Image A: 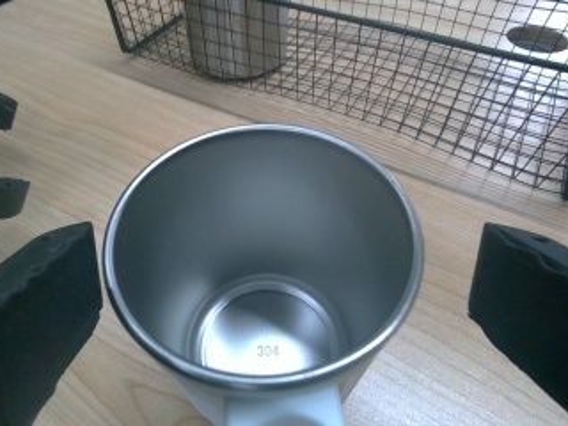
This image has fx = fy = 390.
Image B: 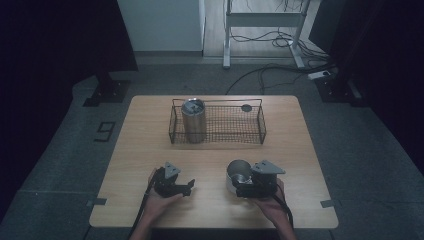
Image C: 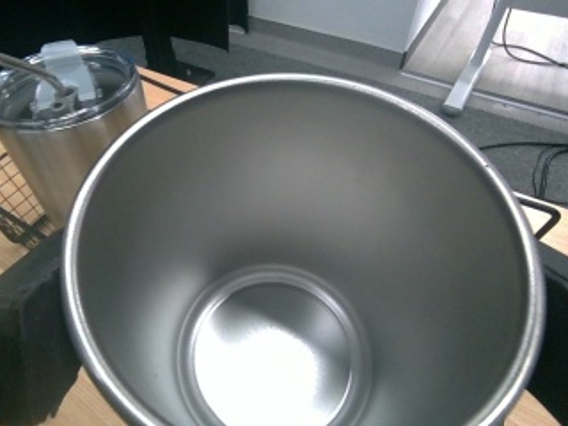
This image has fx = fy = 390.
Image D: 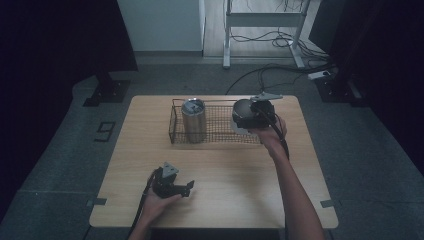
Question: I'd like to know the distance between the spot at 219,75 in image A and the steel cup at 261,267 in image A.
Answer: 225 mm

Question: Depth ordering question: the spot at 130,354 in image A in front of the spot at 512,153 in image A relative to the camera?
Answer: yes

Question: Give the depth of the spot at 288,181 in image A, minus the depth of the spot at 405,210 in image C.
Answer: 43 mm

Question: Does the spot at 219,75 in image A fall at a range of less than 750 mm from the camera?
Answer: yes

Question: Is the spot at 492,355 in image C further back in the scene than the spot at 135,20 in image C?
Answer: no

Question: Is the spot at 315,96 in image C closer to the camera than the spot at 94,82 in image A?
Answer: yes

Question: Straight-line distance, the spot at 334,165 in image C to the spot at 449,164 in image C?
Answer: 26 mm

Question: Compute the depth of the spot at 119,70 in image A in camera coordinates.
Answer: 342 mm

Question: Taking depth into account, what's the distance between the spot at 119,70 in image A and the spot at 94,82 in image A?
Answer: 26 mm

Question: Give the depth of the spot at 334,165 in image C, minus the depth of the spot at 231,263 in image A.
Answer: -49 mm

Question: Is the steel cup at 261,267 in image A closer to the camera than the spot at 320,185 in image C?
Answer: no

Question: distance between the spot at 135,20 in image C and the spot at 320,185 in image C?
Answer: 1446 mm

